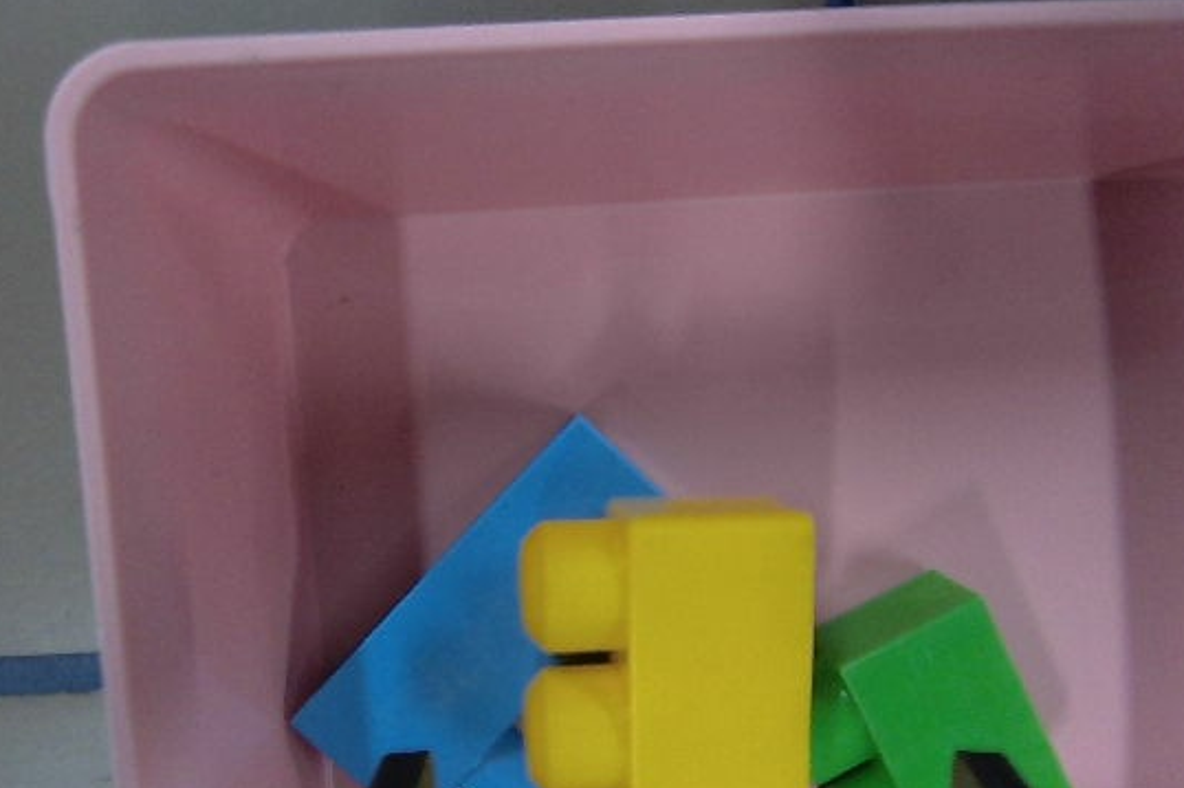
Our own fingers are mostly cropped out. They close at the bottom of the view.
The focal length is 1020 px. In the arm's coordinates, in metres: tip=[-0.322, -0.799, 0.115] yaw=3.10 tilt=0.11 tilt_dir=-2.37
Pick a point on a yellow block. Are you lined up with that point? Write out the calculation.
Yellow block: at (689, 725)
Spot straight below the gripper: (685, 737)
Gap right in the image ≈ 0.001 m
Gap up in the image ≈ 0.002 m
Image right, in the arm's axes = (cos(yaw), sin(yaw)) = (cos(3.10), sin(3.10)) = (-0.999, 0.042)
Image up, in the arm's axes = (-sin(yaw), cos(yaw)) = (-0.042, -0.999)
Move = gap right · image right + gap up · image up = 0.001 · (-0.999, 0.042) + 0.002 · (-0.042, -0.999) = (-0.001, -0.002) m
Target = tip + move = (-0.322, -0.799) + (-0.001, -0.002) = (-0.323, -0.801) m
Length of the move = √((-0.001)² + (-0.002)²) = 0.002 m
Lined up (within 0.02 m)? 0.002 < 0.02, so yes
